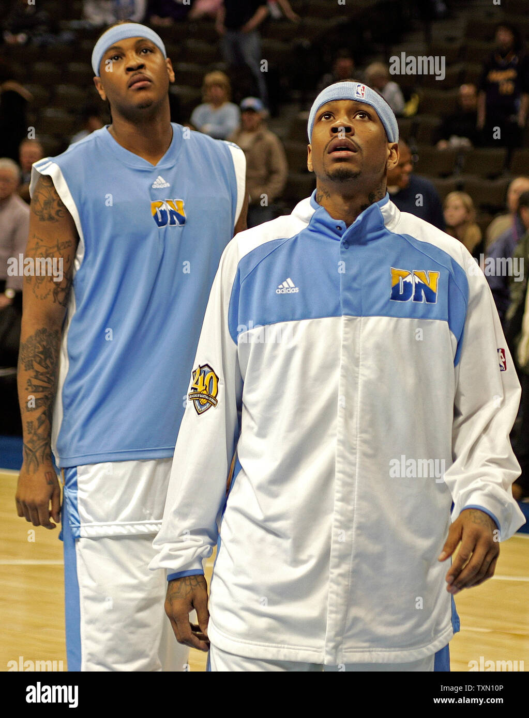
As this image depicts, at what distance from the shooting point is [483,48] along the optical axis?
10016 millimetres

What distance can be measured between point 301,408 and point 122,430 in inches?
26.7

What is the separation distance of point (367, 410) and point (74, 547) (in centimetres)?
94

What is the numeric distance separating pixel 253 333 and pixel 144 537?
0.72 meters

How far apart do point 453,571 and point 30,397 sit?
3.83 ft

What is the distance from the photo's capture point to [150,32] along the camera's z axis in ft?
8.57

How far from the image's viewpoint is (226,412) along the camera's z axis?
6.61 feet

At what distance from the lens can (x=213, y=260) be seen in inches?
99.5

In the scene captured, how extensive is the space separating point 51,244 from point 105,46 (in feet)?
1.74

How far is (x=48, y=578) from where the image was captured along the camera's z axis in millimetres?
4594

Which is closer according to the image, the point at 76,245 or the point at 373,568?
the point at 373,568

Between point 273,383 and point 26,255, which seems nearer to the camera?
point 273,383

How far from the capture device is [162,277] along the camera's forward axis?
246 cm

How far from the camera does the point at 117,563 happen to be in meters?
2.42

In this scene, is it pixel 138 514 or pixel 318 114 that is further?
pixel 138 514

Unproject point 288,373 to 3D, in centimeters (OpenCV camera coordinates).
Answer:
(5, 3, 192)

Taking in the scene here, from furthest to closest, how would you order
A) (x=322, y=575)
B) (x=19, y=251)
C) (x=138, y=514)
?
1. (x=19, y=251)
2. (x=138, y=514)
3. (x=322, y=575)

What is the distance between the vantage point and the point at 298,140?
9438mm

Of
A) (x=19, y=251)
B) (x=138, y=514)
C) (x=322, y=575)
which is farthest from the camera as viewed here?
(x=19, y=251)

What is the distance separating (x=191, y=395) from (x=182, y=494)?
7.9 inches

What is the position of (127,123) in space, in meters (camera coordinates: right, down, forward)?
(-0.34, -0.58, 2.56)

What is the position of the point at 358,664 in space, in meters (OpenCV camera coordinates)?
(0.17, 0.55, 1.87)

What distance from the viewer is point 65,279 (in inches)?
97.6
